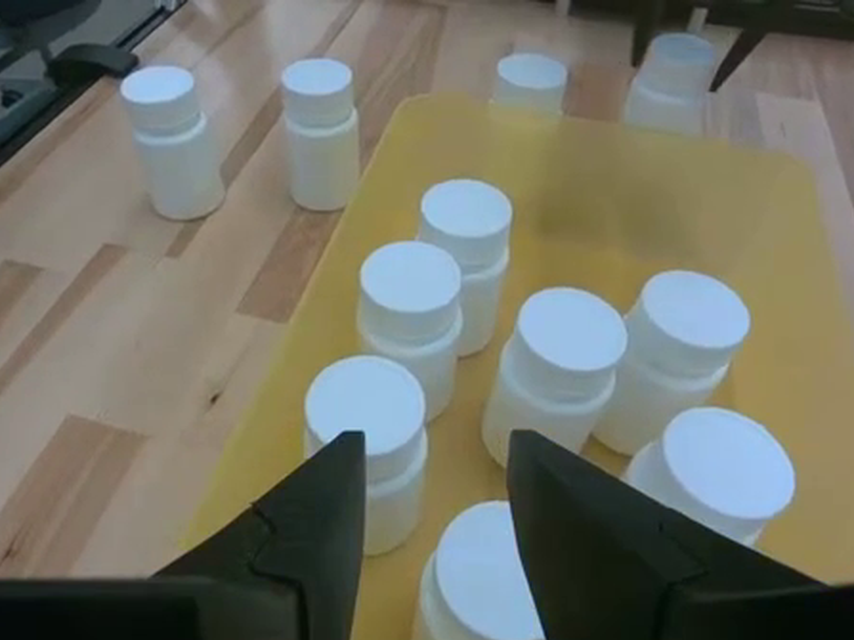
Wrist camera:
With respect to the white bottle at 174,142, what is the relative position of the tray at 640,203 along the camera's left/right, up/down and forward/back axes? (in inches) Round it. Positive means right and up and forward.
(+9, -1, +0)

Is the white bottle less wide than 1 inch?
nope

